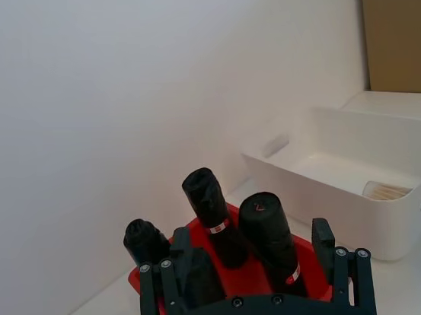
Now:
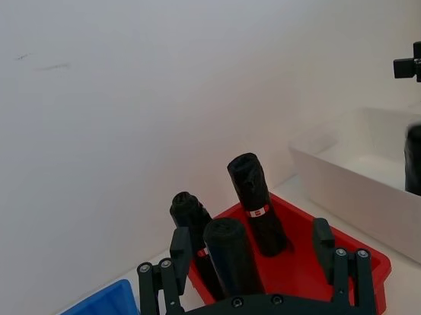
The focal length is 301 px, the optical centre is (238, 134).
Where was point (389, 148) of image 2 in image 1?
[336, 145]
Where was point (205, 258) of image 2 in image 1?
hidden
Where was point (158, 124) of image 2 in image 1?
[100, 142]
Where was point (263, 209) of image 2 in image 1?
[222, 224]
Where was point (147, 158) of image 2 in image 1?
[90, 181]
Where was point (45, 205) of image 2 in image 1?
out of view
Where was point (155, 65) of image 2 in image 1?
[91, 78]
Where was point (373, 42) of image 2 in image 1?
[313, 41]
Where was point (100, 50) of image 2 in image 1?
[20, 65]
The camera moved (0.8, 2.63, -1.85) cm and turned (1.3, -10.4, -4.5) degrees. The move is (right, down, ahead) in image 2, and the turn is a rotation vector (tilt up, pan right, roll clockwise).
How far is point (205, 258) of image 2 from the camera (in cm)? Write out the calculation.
Same point in image 1: hidden, so can't triangulate
Depth ≈ 37.4 cm
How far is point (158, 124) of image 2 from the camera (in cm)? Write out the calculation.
Same point in image 1: (100, 142)
Lens distortion: small
Without the rotation = (100, 142) rotated by (-1.3, 10.4, 4.5) degrees = (161, 140)
Shift in y = 140 − 124 = 16 px
Pixels from centre = 140 − 134 = 6 px
Depth = (focal length × move down − pixels from centre × move ahead) / shift = (301 × 2.63 − 6 × (-1.85)) / 16 = (791.63 − (-11.1)) / 16 = 802.73 / 16 = 50.2 cm
